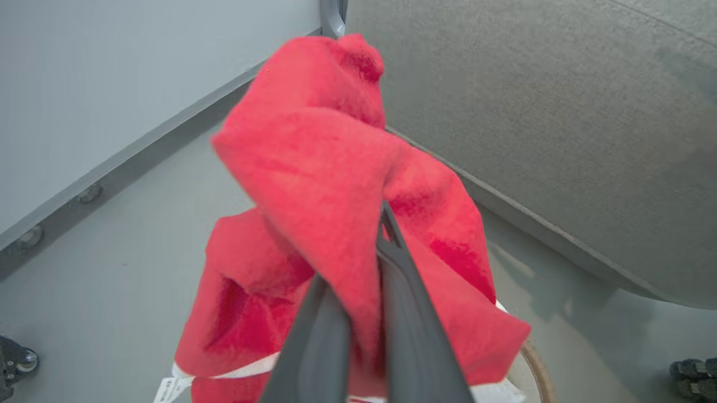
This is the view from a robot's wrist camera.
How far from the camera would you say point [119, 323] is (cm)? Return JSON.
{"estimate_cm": 36.2}

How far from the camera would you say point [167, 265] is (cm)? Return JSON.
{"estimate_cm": 40.6}

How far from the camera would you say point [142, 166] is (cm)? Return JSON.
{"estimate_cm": 49.7}

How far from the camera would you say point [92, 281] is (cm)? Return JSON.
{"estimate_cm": 38.9}

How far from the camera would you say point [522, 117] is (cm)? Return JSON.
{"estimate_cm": 26.1}

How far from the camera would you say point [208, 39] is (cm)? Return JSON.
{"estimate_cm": 43.4}

